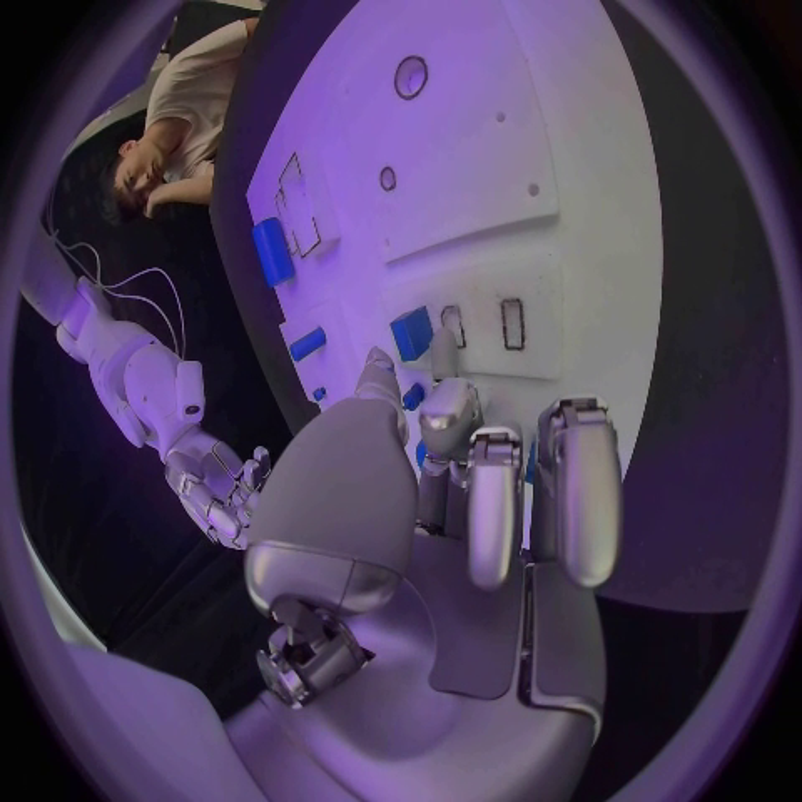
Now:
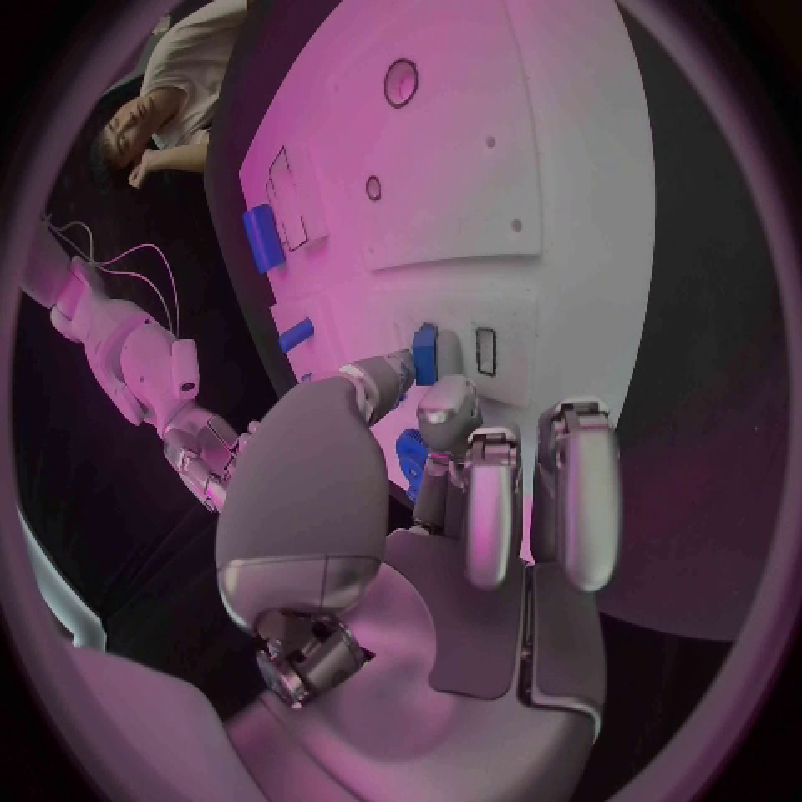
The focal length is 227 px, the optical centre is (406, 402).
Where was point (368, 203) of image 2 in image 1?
[382, 194]
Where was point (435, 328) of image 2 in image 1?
[457, 309]
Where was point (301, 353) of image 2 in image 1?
[312, 365]
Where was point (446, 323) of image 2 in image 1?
[469, 302]
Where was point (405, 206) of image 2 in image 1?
[420, 190]
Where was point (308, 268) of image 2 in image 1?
[319, 275]
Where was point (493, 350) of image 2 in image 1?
[521, 320]
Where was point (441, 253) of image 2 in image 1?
[461, 229]
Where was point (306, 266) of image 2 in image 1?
[317, 273]
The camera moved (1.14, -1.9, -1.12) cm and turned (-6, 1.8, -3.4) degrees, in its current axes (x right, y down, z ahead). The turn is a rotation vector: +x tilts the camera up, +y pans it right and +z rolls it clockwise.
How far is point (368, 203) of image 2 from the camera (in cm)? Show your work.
Same point in image 1: (382, 194)
Lens distortion: too large to triangulate
Estimated depth ≈ 11.9 cm
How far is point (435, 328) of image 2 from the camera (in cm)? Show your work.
Same point in image 1: (457, 309)
Lens distortion: too large to triangulate
Estimated depth ≈ 13.2 cm
